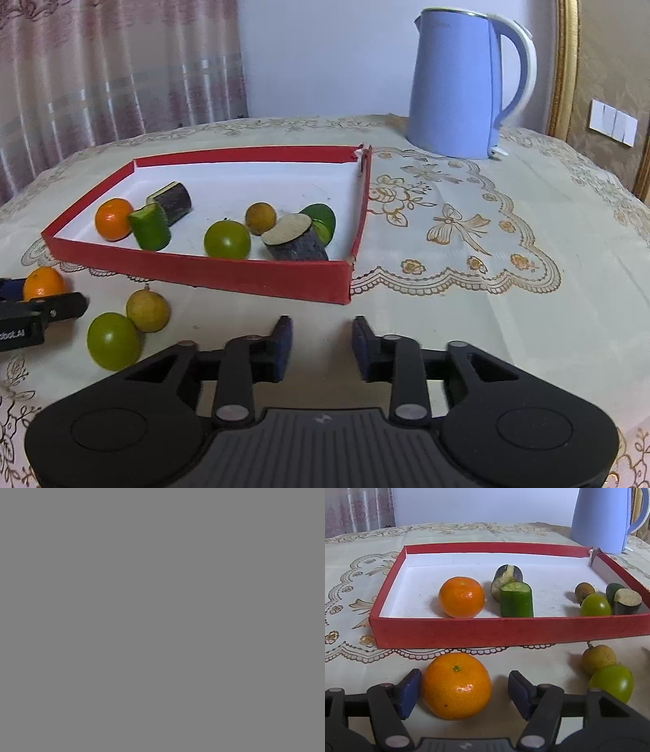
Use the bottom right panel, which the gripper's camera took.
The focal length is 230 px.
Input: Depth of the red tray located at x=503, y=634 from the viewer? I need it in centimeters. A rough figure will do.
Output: Looking through the camera, the red tray located at x=503, y=634 is about 19 centimeters away.
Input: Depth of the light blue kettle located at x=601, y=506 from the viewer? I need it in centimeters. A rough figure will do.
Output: Looking through the camera, the light blue kettle located at x=601, y=506 is about 45 centimeters away.
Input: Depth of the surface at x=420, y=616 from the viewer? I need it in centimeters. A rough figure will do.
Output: Looking through the camera, the surface at x=420, y=616 is about 23 centimeters away.
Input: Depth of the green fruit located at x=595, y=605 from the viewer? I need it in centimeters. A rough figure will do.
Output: Looking through the camera, the green fruit located at x=595, y=605 is about 22 centimeters away.
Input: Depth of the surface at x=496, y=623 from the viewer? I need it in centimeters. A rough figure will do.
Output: Looking through the camera, the surface at x=496, y=623 is about 18 centimeters away.
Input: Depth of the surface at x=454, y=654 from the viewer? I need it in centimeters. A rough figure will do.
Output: Looking through the camera, the surface at x=454, y=654 is about 14 centimeters away.
